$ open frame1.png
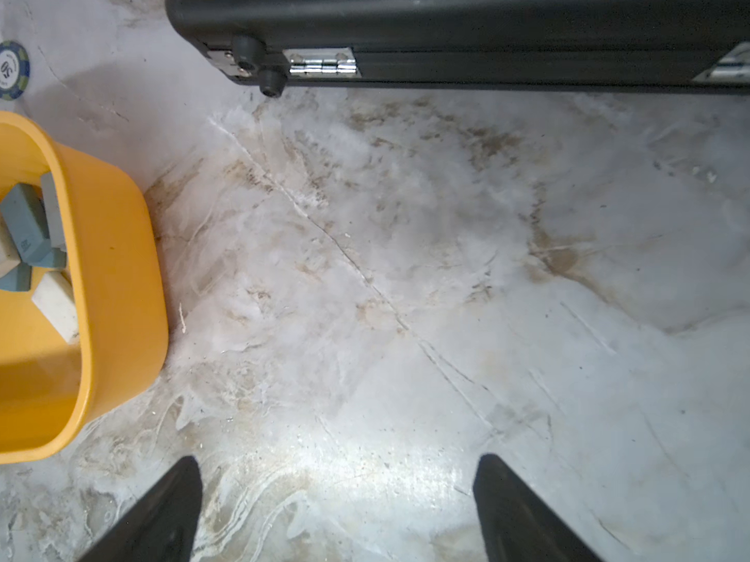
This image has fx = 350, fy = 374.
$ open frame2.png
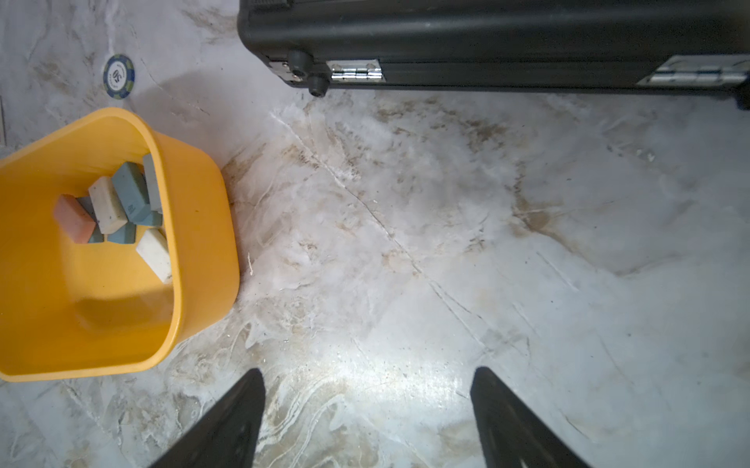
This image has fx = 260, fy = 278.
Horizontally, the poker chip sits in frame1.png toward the left.
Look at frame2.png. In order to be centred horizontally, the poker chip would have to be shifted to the right.
